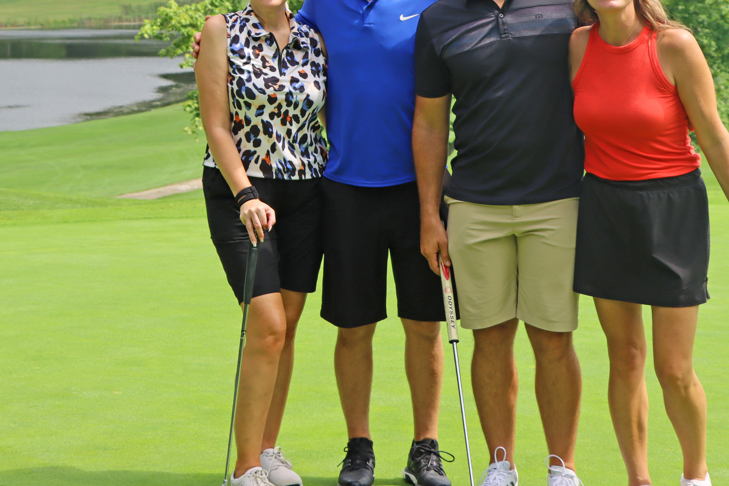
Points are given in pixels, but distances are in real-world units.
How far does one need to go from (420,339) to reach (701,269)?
113cm

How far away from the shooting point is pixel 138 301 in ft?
23.2

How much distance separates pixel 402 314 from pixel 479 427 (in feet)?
2.64

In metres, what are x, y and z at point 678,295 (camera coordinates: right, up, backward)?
(1.08, -0.18, -3.83)

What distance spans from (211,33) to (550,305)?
1598mm

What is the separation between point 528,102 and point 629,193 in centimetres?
47

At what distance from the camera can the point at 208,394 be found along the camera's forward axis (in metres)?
5.10

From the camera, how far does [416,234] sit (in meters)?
4.31

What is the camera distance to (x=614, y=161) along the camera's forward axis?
382 centimetres

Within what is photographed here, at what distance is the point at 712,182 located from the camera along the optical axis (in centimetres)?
2397

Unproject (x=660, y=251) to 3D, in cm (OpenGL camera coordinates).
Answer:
(102, -3, -381)

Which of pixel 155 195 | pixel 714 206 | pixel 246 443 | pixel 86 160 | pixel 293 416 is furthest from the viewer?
pixel 86 160

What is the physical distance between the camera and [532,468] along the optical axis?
4.37 meters

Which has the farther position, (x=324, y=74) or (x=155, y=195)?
(x=155, y=195)

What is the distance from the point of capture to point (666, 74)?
3.73m

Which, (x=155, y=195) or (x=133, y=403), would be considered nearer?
(x=133, y=403)

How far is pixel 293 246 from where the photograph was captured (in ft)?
14.0

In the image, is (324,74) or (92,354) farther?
(92,354)

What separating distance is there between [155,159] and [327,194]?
25161 mm

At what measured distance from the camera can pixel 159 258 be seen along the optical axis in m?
8.95

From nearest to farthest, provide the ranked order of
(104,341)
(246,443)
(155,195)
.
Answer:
1. (246,443)
2. (104,341)
3. (155,195)

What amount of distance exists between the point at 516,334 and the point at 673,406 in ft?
5.78

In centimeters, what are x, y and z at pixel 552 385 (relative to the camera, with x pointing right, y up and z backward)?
(69, -52, -408)
